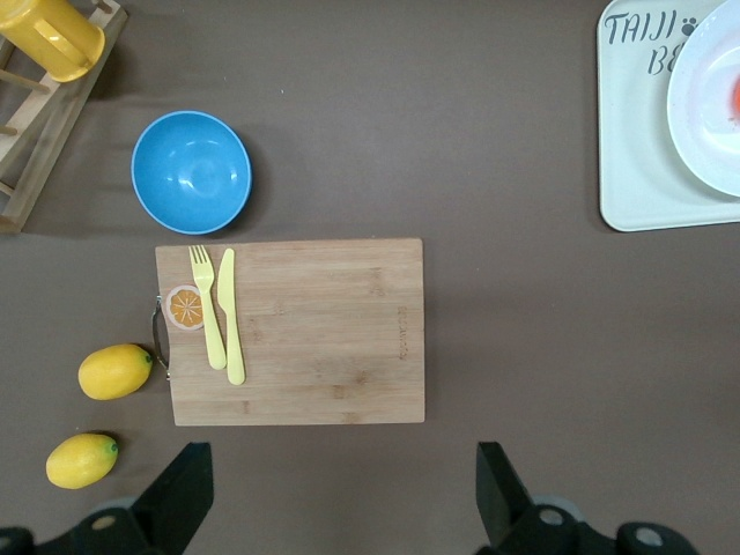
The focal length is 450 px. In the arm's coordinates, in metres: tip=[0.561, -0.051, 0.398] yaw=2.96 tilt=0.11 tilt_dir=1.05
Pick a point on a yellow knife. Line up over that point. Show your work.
Yellow knife: at (227, 295)
Spot straight below the gripper: (376, 273)
Gap right in the picture ≈ -0.186 m
Gap up in the picture ≈ -0.025 m
Picture right, in the arm's axes = (cos(yaw), sin(yaw)) = (cos(2.96), sin(2.96)) = (-0.984, 0.181)
Picture up, in the arm's axes = (-sin(yaw), cos(yaw)) = (-0.181, -0.984)
Move = gap right × picture right + gap up × picture up = -0.186 × (-0.984, 0.181) + (-0.025) × (-0.181, -0.984) = (0.188, -0.009) m
Target = tip + move = (0.561, -0.051) + (0.188, -0.009) = (0.749, -0.060) m
Length of the move = √(0.188² + (-0.009)²) = 0.188 m
Lined up to begin with (within 0.02 m)? 0.188 ≥ 0.02, so no
